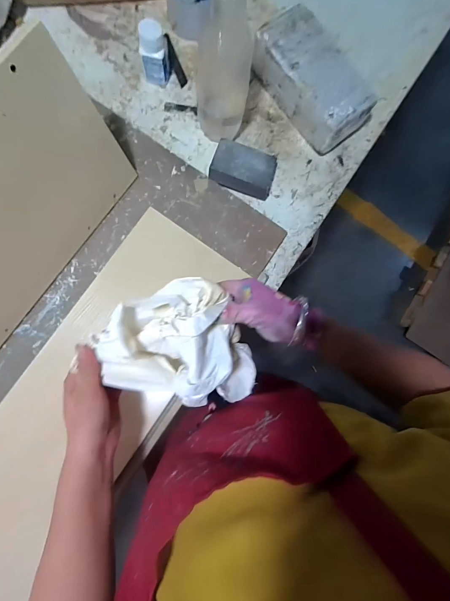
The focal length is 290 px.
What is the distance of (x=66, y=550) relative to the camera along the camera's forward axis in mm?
265

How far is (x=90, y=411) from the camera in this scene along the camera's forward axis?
0.292 metres

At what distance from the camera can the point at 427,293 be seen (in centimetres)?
136.3

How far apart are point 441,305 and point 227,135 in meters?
1.322

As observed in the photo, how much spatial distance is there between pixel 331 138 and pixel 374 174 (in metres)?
1.645

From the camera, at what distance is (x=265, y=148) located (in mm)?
543

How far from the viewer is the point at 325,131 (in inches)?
19.76

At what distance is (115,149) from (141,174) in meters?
0.064

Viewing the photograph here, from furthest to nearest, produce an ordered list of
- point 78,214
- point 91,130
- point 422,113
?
point 422,113, point 78,214, point 91,130

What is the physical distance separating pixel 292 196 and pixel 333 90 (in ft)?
0.543

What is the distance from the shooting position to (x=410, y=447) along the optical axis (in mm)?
183

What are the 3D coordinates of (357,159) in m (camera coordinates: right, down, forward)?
(0.244, -0.253, 0.552)

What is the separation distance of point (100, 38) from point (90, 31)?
0.067ft

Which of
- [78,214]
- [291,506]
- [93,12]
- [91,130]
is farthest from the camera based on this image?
[93,12]

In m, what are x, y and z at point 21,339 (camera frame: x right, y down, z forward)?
(-0.307, 0.063, 0.436)

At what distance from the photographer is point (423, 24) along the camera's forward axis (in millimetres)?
631

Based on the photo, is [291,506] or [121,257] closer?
[291,506]

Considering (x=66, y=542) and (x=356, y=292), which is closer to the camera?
(x=66, y=542)

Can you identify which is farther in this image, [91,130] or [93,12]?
[93,12]

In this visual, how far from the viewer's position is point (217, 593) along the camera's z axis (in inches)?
6.62

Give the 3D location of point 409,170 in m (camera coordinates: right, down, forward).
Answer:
(1.050, -0.722, 1.690)

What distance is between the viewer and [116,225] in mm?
481

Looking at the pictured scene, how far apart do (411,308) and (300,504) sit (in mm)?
1523
